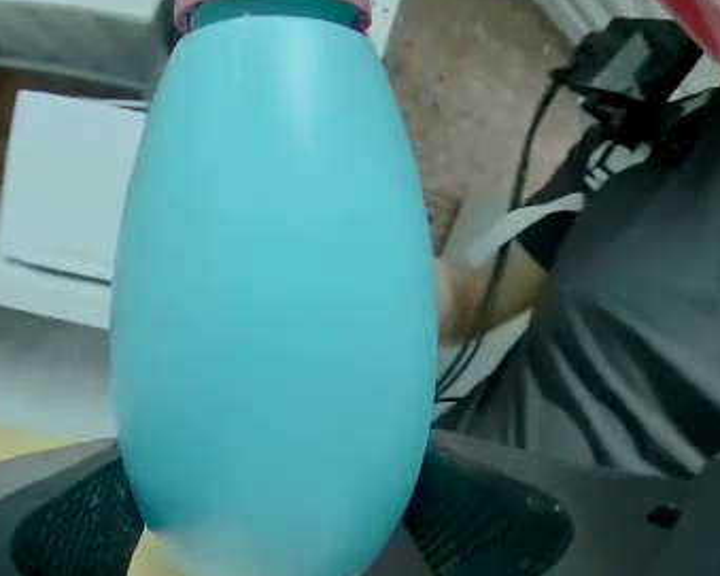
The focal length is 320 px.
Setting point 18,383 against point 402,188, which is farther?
point 18,383

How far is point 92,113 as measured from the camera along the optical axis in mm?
276

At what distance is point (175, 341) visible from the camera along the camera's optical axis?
0.04m

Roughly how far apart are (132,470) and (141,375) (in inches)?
1.18

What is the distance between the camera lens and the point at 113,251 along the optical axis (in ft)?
1.15

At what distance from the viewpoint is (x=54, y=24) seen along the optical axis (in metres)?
0.29

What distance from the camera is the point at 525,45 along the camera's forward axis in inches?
50.04

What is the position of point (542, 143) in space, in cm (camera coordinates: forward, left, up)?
(141.9, -88.1, 64.9)

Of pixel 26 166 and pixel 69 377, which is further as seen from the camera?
pixel 69 377

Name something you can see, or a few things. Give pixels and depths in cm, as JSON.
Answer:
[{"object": "bottle", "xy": [275, 307], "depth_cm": 4.3}]

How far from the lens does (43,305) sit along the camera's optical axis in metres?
0.31

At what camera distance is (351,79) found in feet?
0.15

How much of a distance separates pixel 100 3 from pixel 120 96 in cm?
66.3

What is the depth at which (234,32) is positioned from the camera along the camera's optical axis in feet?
0.13

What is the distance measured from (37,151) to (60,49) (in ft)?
1.62

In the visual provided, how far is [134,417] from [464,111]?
1487 millimetres

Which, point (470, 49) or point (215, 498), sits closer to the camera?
point (215, 498)

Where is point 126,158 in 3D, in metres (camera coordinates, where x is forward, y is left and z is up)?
(0.317, 0.288, 0.170)
